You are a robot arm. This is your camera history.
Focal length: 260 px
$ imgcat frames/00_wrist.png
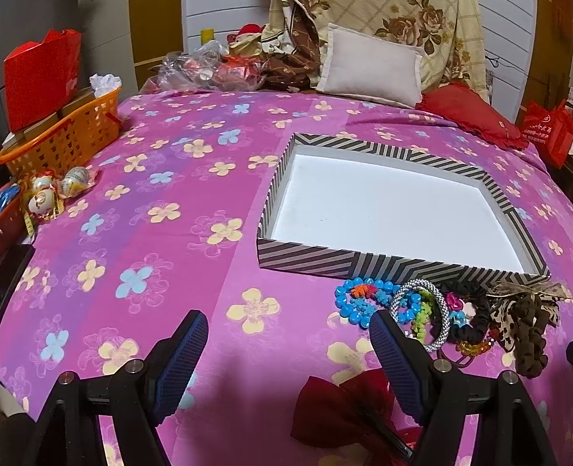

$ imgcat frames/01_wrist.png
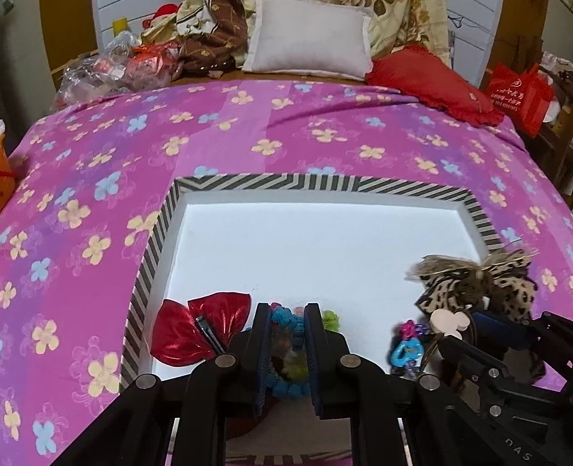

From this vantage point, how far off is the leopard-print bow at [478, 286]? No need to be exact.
0.17 meters.
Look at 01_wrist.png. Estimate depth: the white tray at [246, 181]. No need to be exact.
0.24 meters.
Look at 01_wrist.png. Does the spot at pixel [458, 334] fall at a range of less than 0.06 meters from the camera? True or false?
False.
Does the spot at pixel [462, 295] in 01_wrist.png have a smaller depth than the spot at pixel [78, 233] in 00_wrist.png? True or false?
True.
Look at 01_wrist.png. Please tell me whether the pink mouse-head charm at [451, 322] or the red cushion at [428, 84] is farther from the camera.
The red cushion.
